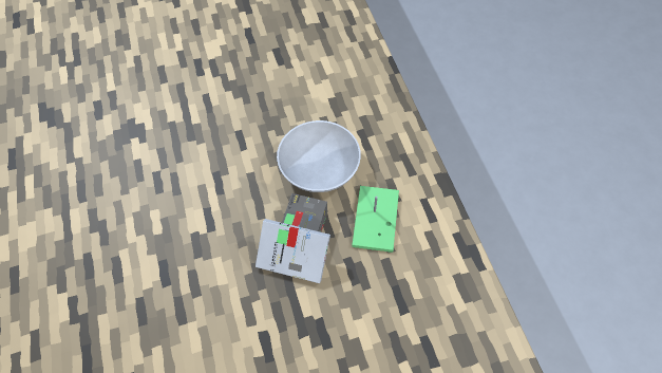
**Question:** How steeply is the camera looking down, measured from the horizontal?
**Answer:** 60 degrees.

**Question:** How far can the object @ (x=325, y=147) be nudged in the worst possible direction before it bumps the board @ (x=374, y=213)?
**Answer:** 0.024 metres.

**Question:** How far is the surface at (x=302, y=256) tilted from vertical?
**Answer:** 47 degrees.

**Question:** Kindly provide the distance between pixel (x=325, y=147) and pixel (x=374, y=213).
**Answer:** 0.158 metres.

